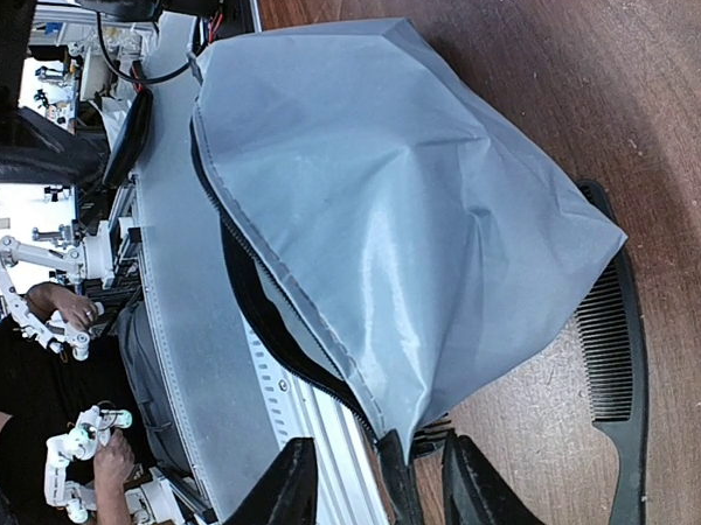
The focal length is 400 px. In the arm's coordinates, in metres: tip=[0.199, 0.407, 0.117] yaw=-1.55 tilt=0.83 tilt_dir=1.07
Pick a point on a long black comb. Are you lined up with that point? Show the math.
Long black comb: at (609, 322)
Going straight down, the gripper lands at: (535, 352)
Gap right in the image ≈ 0.034 m
Gap up in the image ≈ 0.017 m
Image right, in the arm's axes = (cos(yaw), sin(yaw)) = (cos(-1.55), sin(-1.55)) = (0.021, -1.000)
Image up, in the arm's axes = (-sin(yaw), cos(yaw)) = (1.000, 0.021)
Move = gap right · image right + gap up · image up = 0.034 · (0.021, -1.000) + 0.017 · (1.000, 0.021) = (0.018, -0.034) m
Target = tip + move = (0.199, 0.407) + (0.018, -0.034) = (0.217, 0.373) m
Distance to move = √(0.018² + (-0.034)²) = 0.038 m
Lined up (within 0.02 m)? 0.038 ≥ 0.02, so no
